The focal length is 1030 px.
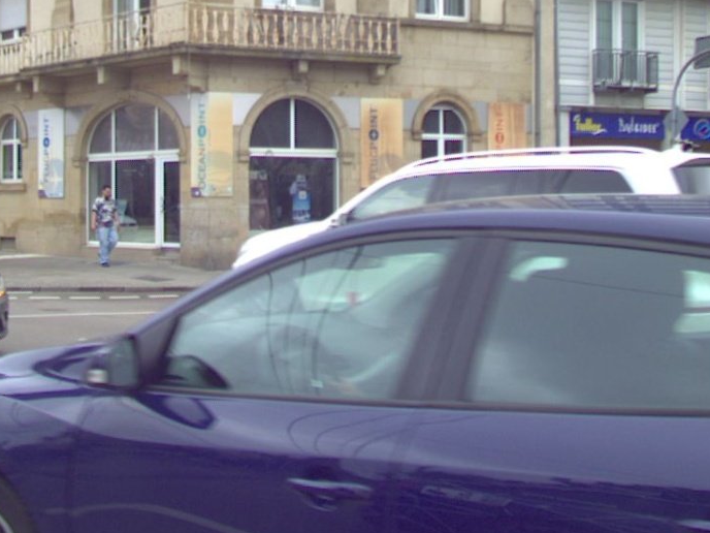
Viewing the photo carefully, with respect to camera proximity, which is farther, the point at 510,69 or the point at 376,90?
the point at 510,69

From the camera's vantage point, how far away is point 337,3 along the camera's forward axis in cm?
2318

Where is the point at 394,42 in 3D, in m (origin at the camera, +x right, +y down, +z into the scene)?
(0.89, -4.91, 23.30)

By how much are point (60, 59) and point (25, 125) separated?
2276mm

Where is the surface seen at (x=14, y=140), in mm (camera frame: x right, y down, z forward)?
(-9146, -3236, 26753)

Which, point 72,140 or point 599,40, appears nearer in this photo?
point 72,140

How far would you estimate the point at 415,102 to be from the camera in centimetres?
2405

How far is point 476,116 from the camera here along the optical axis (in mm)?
24918

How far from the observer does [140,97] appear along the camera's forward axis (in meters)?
23.1

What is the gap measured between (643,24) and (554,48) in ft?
10.1

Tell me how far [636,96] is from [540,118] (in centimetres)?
335

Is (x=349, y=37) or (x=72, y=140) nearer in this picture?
(x=349, y=37)

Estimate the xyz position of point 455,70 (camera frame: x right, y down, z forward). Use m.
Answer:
(2.35, -4.52, 24.61)

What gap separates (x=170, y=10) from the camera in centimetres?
2246

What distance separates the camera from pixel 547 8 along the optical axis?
2581cm

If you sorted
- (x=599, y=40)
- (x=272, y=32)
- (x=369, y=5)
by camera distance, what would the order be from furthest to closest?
(x=599, y=40), (x=369, y=5), (x=272, y=32)

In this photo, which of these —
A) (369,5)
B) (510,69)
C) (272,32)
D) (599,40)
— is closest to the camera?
(272,32)

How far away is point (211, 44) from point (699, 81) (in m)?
14.1

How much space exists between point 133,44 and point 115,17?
263 centimetres

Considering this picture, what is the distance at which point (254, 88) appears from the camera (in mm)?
22267

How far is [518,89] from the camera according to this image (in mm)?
25446

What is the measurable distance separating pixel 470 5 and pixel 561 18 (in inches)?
111

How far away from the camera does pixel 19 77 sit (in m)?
25.3
